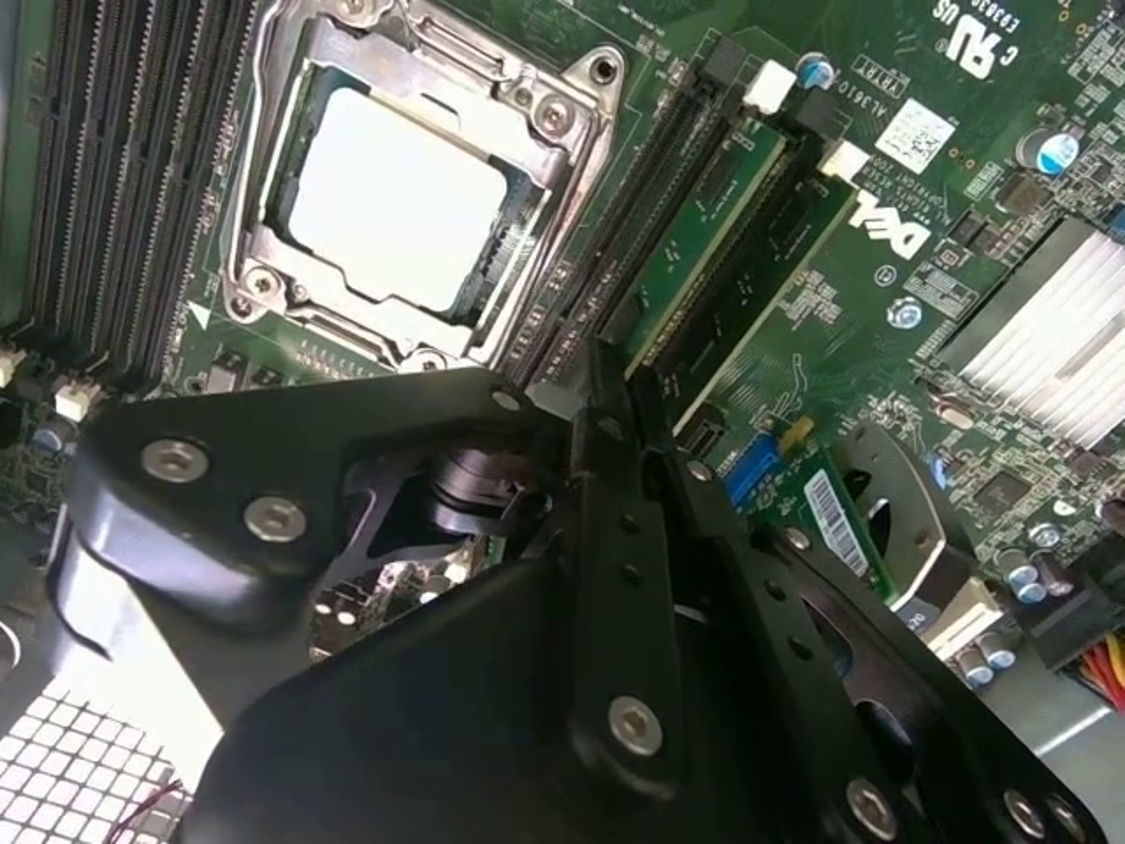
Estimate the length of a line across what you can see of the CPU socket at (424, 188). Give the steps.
Real size ≈ 7.7 cm
Edge pixels: (249, 146), (572, 224)
Size in pixels = √((572 − 249)² + (224 − 146)²) = 332 px
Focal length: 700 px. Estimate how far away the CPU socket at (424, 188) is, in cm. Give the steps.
Distance = focal length × real size / size in pixels = 700 × 7.7 / 332 = 16.2 cm
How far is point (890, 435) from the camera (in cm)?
15.4
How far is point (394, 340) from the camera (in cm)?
18.2
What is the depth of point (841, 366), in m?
0.18
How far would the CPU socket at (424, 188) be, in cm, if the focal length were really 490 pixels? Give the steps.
Distance = focal length × real size / size in pixels = 490 × 7.7 / 332 = 11.4 cm
